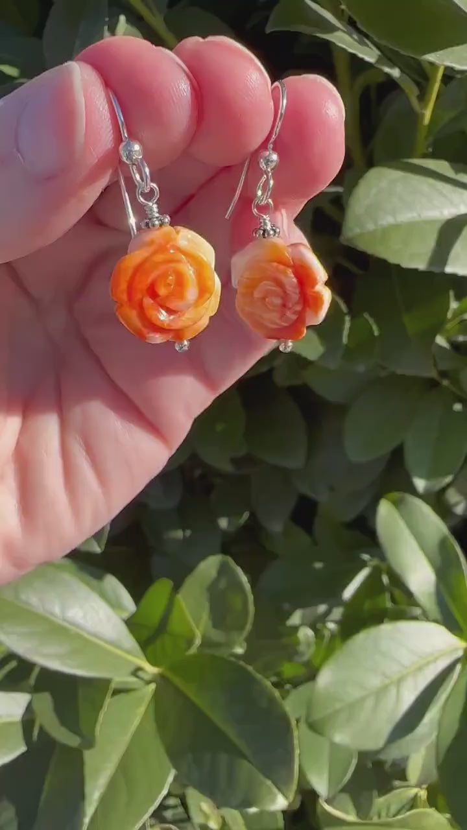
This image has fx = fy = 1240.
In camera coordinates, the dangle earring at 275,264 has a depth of 186 millimetres.
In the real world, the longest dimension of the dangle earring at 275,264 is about 40 millimetres.
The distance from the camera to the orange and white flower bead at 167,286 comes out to 177 millimetres.
